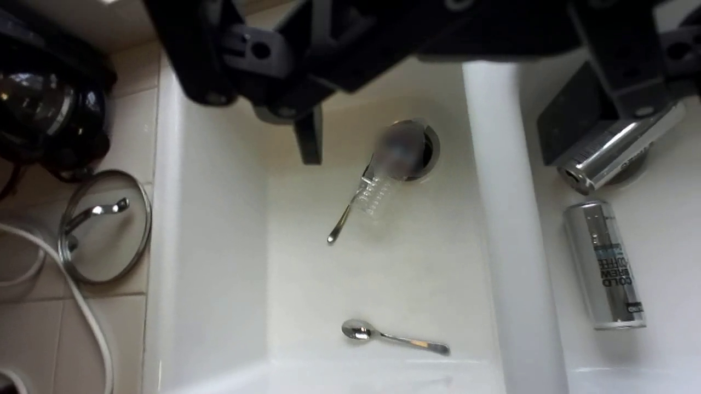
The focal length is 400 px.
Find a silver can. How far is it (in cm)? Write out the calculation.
Position in the image: (604, 271)
Edge pixels: (583, 203), (621, 328)
Size in the image = sqrt((621 - 583)^2 + (328 - 203)^2) = 131 px
True size ≈ 8.4 cm
Depth = focal length * true size / size in the image = 400 * 8.4 / 131 = 25.6 cm
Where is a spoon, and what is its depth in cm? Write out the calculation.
Position in the image: (358, 330)
Edge pixels: (341, 326), (446, 345)
Size in the image = sqrt((446 - 341)^2 + (345 - 326)^2) = 107 px
True size ≈ 8.7 cm
Depth = focal length * true size / size in the image = 400 * 8.7 / 107 = 32.5 cm
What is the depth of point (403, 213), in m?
0.34
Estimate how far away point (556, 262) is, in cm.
29.2
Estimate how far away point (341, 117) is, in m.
0.38
